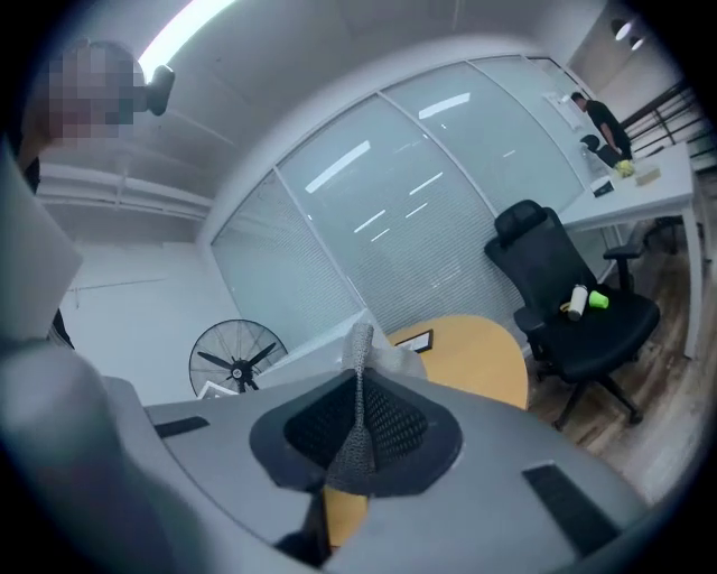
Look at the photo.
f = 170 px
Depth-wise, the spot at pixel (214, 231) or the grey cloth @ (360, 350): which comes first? grey cloth @ (360, 350)
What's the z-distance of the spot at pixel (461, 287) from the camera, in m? 0.98
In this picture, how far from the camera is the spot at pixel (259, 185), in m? 1.24
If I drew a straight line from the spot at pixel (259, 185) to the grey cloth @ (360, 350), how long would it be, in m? 1.72
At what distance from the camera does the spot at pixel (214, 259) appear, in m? 1.46
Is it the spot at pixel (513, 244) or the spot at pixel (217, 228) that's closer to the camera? spot at pixel (513, 244)
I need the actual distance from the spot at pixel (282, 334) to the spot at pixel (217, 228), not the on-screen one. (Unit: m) 1.30
